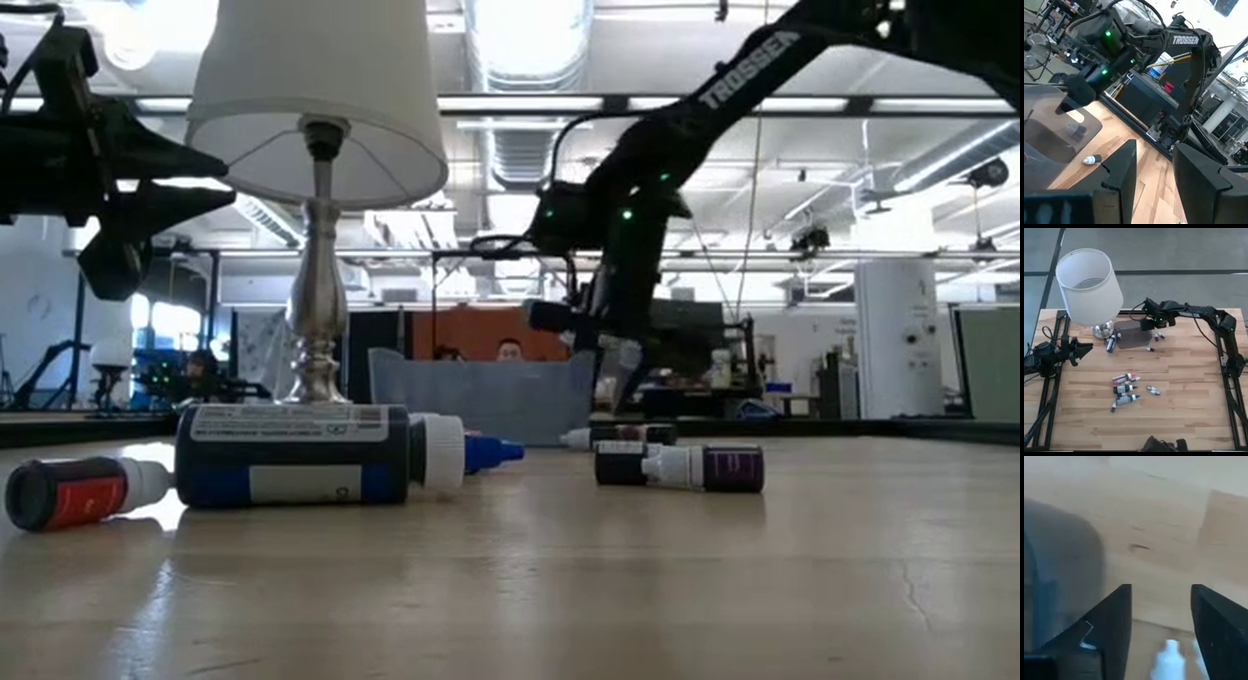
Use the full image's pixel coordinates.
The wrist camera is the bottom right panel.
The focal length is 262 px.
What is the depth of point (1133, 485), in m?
0.13
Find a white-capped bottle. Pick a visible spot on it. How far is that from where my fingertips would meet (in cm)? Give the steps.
Where the fingertips would meet: at (1167, 598), depth ≈ 10.9 cm
White-capped bottle: at (1166, 667), depth ≈ 13.6 cm
Ahead = object depth − fingertip depth = 13.6 − 10.9 = 2.7 cm
Right of the fingertips ≈ 0.3 cm
Down from the fingertips ≈ 4.1 cm
Total distance = √(ahead² + right² + down²) = √(2.7² + 0.3² + 4.1²) = 4.9 cm
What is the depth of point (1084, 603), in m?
0.14
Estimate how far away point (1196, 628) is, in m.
0.11
